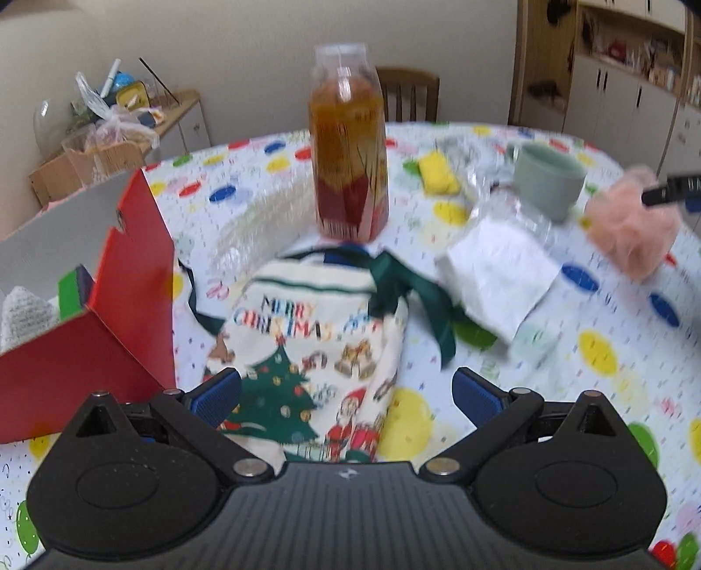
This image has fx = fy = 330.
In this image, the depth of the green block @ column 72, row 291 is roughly 0.20 m.
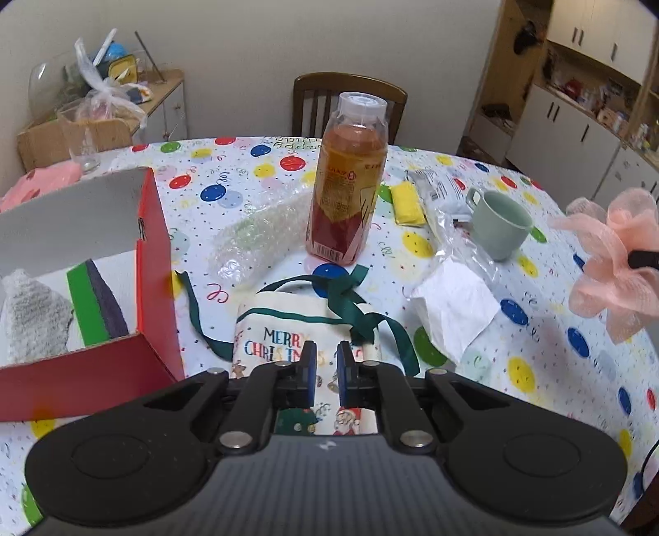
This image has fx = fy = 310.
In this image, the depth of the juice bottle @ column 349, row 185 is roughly 0.29 m.
